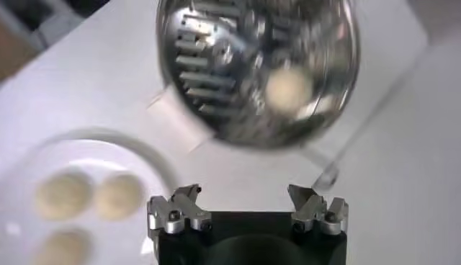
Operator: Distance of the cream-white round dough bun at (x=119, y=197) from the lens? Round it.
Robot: From the viewpoint of this photo, the cream-white round dough bun at (x=119, y=197) is 45 cm away.
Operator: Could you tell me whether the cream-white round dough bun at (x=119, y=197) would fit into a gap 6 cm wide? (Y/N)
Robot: N
